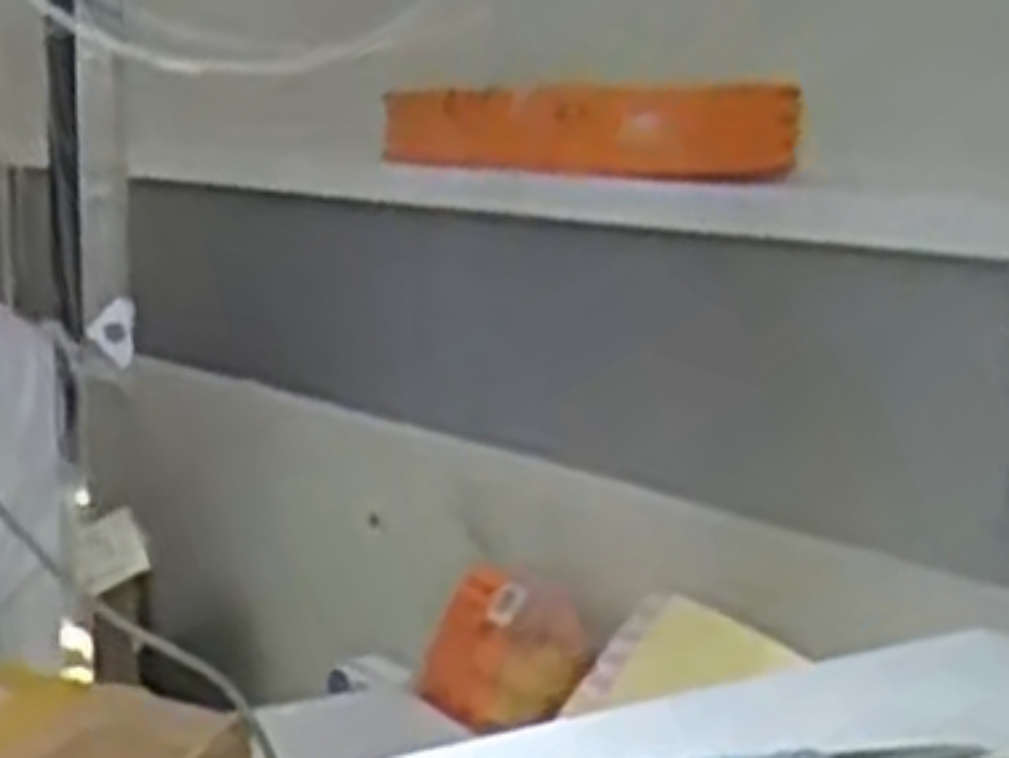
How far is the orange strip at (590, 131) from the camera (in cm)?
97.0
